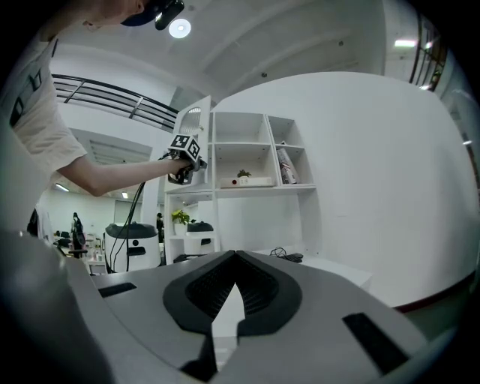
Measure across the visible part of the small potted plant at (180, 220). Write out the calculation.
True size ~ 14.8 cm
Opposite edges: (180, 209), (180, 235)
Apparent size = 235 - 209 = 26 px
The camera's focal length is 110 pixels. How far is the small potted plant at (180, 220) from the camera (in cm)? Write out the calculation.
Depth = focal length * true size / apparent size = 110 * 14.8 / 26 = 62.6 cm
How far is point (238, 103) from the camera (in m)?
1.640
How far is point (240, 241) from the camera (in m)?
1.248
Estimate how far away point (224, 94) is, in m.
3.412
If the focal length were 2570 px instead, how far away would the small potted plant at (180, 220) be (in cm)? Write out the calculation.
Depth = focal length * true size / apparent size = 2570 * 14.8 / 26 = 1462.9 cm
